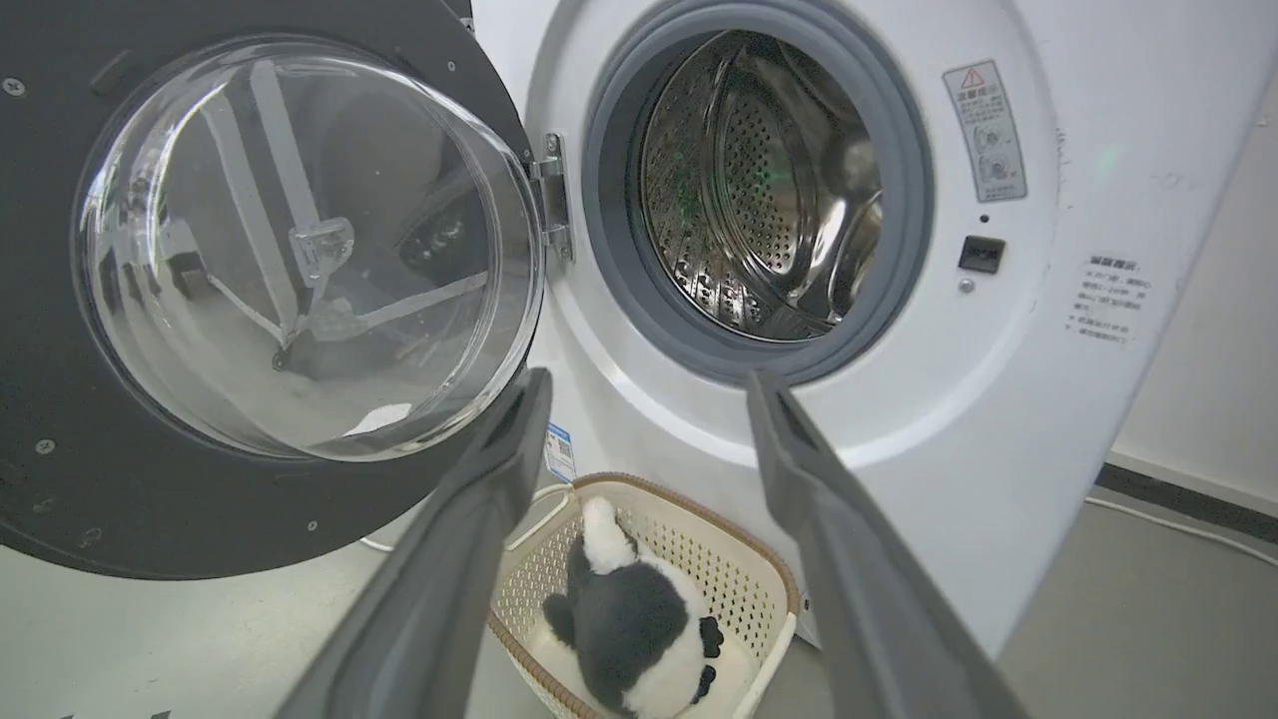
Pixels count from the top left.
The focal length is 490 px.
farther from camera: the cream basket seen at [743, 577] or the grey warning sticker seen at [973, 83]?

the cream basket

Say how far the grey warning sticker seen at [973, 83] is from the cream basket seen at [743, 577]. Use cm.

approximately 48.2 centimeters

